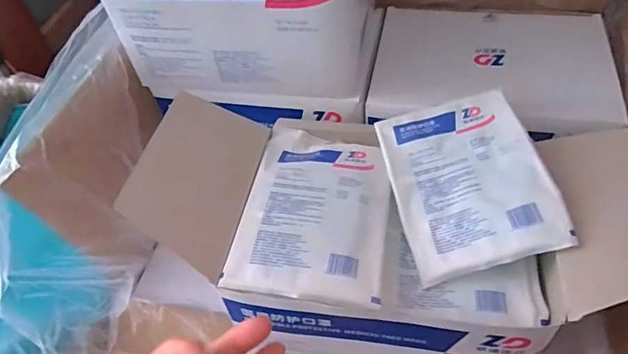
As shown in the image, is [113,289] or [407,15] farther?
[407,15]

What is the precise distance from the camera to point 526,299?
0.38m

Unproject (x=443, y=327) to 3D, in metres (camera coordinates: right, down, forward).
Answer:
(0.097, 0.113, 0.351)

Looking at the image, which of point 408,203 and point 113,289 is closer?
point 408,203

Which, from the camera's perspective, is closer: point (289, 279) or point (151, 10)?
point (289, 279)

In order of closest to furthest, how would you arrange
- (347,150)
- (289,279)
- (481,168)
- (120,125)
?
(289,279)
(481,168)
(347,150)
(120,125)

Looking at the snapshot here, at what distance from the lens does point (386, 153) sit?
1.505 ft

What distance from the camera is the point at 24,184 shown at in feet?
1.47

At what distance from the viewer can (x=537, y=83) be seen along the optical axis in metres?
0.50

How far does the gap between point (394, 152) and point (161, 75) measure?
11.43 inches

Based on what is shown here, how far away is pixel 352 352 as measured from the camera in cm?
43.2

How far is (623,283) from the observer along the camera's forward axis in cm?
32.5

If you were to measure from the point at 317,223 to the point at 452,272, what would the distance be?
0.12 m

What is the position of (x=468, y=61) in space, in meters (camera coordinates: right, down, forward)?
(0.184, -0.137, 0.557)

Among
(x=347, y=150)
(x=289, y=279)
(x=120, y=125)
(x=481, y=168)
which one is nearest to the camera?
(x=289, y=279)

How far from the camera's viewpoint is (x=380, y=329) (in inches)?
14.51

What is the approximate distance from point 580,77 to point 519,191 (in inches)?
7.36

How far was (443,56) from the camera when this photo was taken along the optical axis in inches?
22.51

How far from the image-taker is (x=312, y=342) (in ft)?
1.41

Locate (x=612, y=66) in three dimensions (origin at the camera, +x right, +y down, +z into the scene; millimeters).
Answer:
(315, -117, 494)

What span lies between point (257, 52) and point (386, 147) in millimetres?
168

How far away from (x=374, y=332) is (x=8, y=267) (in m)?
0.32

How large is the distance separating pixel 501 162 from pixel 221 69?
0.31m
